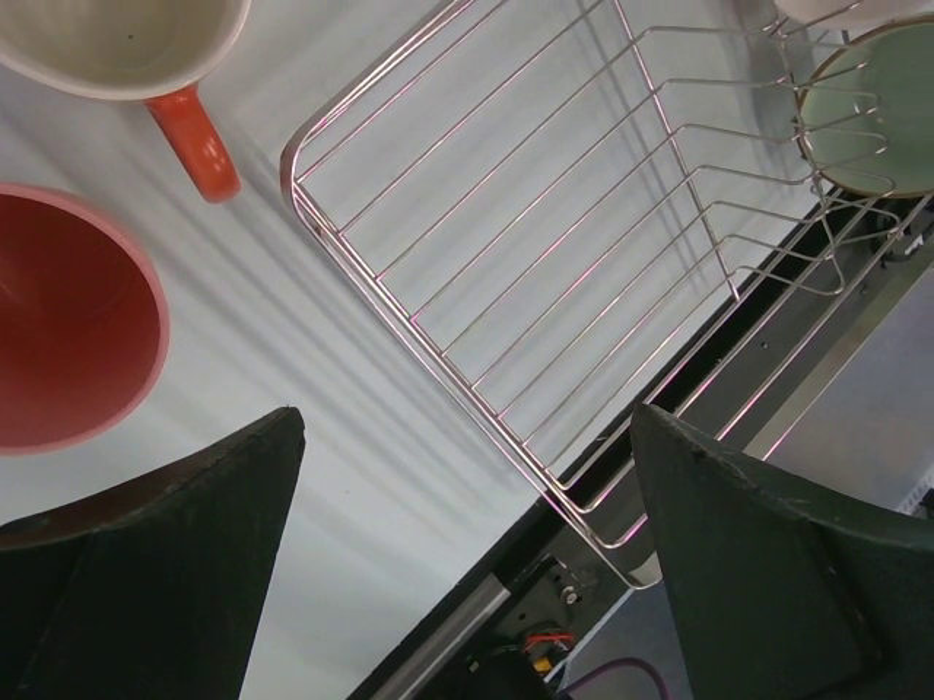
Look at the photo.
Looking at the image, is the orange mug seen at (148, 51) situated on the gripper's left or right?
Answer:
Hmm, left.
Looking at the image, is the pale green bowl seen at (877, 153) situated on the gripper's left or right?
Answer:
Hmm, right.
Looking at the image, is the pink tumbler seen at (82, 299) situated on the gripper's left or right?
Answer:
Hmm, left.
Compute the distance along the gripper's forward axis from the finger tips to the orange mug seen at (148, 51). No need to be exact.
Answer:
Close to 16 centimetres.
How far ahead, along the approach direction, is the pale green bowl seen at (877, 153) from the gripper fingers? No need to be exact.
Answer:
Estimated 26 centimetres.
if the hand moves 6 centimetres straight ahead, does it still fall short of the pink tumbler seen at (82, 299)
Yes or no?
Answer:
yes
